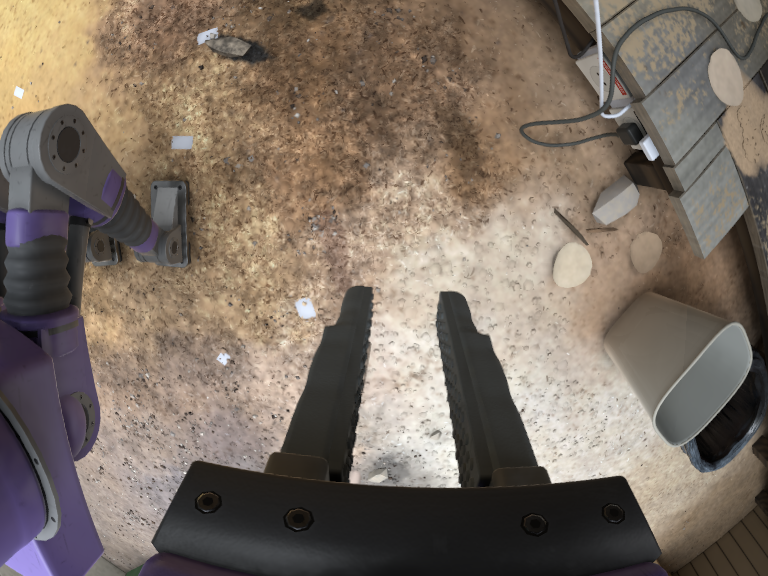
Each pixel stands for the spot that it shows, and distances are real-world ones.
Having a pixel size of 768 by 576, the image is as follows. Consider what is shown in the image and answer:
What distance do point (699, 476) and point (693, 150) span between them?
1374 mm

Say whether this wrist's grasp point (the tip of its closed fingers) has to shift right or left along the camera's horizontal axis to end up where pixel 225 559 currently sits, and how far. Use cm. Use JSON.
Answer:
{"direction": "left", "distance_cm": 3.2}

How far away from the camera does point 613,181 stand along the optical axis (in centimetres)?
68.4

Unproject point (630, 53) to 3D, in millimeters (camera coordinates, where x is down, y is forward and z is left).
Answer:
(-320, 383, -337)

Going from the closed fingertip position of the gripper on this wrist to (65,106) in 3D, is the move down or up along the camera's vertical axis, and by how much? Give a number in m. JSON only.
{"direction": "up", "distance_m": 0.214}

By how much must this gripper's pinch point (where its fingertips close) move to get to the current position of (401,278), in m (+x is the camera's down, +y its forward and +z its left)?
(-0.026, 0.580, -0.025)

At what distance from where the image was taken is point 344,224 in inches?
27.99

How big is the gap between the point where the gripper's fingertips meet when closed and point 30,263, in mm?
429

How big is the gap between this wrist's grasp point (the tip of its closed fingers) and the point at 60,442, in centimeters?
39.4

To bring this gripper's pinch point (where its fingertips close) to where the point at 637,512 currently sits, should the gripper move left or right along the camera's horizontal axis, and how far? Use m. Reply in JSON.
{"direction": "right", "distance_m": 0.035}

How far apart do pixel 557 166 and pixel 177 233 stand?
74.4 cm

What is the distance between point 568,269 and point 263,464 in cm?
88.2

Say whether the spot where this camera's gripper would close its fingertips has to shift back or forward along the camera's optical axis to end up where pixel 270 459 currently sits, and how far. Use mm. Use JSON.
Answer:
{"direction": "back", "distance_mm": 97}

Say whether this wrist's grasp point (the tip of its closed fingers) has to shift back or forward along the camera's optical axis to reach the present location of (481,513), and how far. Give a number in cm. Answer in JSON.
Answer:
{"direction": "back", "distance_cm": 11.5}

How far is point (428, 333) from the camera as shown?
788 millimetres

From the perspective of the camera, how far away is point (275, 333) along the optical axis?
78.7 centimetres

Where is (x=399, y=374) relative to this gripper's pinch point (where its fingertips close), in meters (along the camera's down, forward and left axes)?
(0.179, 0.653, -0.024)

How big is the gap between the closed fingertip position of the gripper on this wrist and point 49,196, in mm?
447

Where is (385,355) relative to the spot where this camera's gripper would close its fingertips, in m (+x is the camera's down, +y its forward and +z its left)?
(0.135, 0.638, 0.006)

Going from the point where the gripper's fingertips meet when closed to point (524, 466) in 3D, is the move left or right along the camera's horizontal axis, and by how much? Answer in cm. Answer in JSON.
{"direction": "right", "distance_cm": 2.1}
